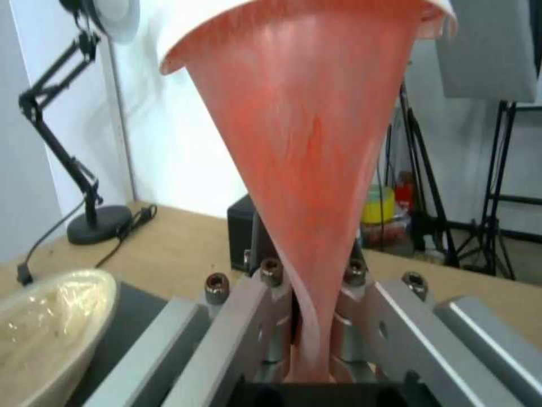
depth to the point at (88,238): 63.1cm
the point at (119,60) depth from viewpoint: 75.8cm
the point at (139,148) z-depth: 80.6cm
